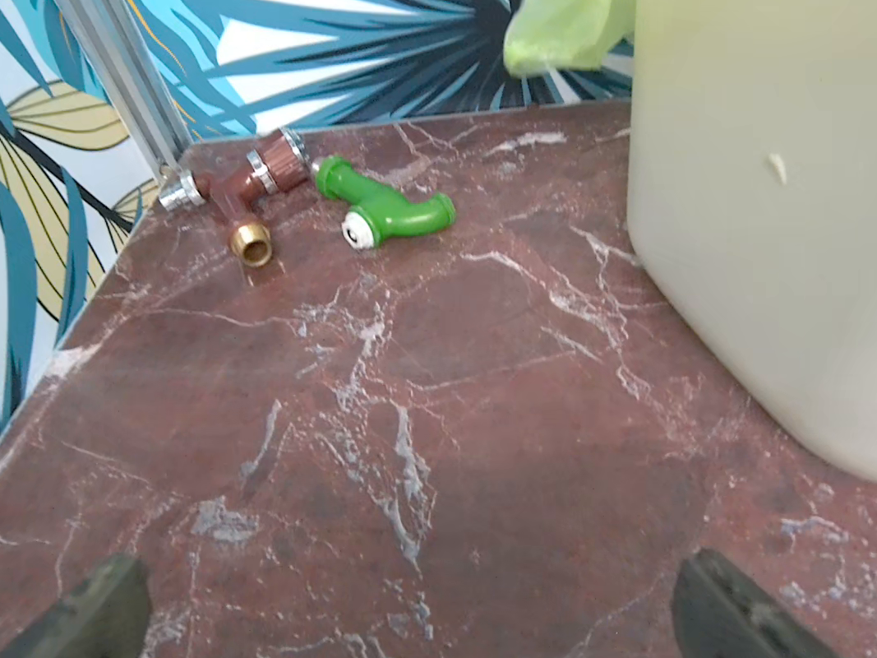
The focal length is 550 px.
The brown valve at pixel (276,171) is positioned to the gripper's left.
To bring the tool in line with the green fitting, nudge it left.
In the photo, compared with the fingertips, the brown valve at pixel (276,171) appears higher.
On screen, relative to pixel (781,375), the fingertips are lower.
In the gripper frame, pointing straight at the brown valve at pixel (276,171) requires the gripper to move down.
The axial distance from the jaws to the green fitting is 25 cm.
